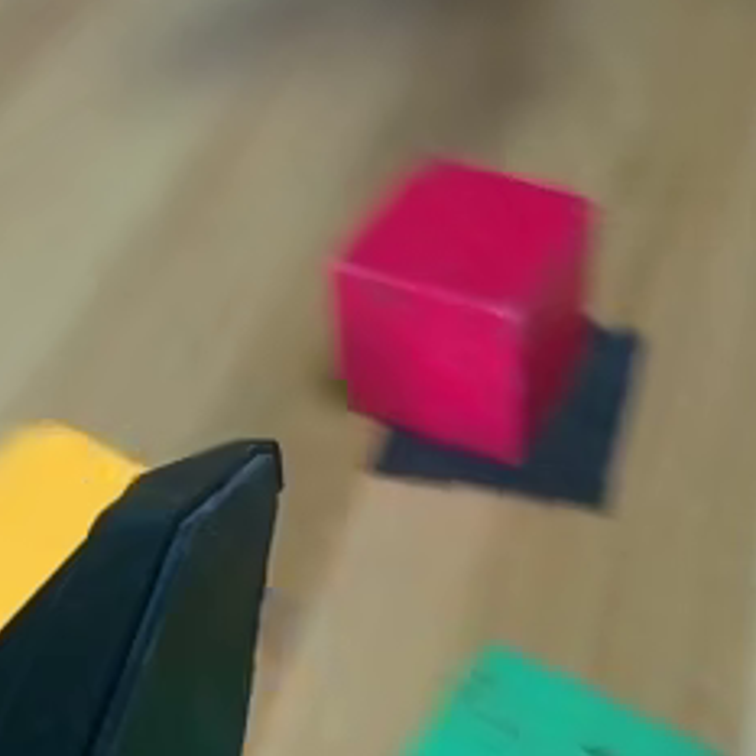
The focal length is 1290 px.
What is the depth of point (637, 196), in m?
0.339
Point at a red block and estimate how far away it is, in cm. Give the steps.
Location: (459, 287)
Endpoints: (423, 435), (495, 172)
Size in the image = √((495 - 423)² + (435 - 172)²) = 273 px
Physical size ≈ 5.7 cm
Depth = focal length · physical size / size in the image = 1290 · 5.7 / 273 = 26.9 cm
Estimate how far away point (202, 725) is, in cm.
9.8
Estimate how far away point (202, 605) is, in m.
0.100
